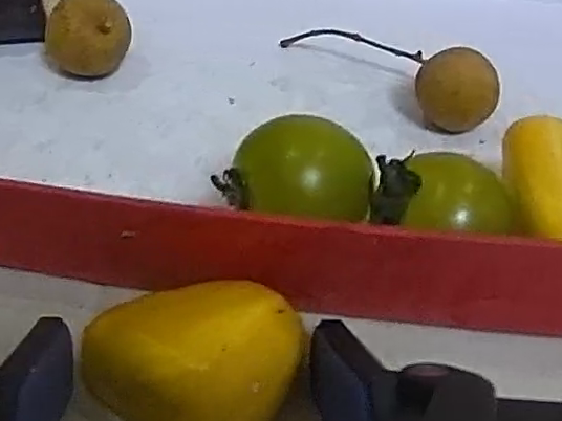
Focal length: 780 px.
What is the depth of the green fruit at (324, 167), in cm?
18.4
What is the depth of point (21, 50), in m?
0.282
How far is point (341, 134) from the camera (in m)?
0.185
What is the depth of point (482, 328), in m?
0.168
